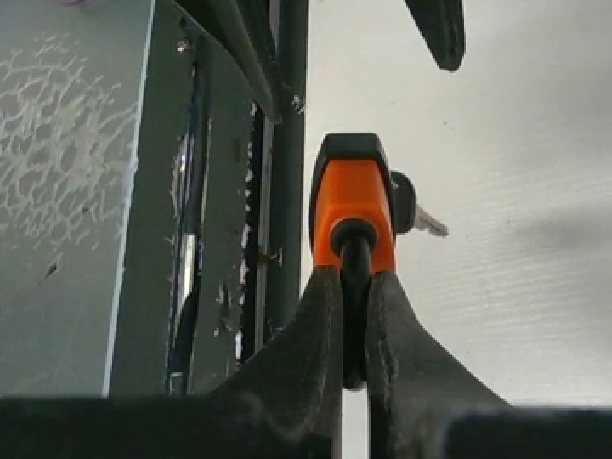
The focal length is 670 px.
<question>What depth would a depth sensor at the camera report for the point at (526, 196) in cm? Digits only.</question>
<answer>32.6</answer>
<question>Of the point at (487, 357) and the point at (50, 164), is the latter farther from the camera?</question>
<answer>Yep.</answer>
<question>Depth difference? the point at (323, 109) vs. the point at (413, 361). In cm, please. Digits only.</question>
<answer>33.5</answer>
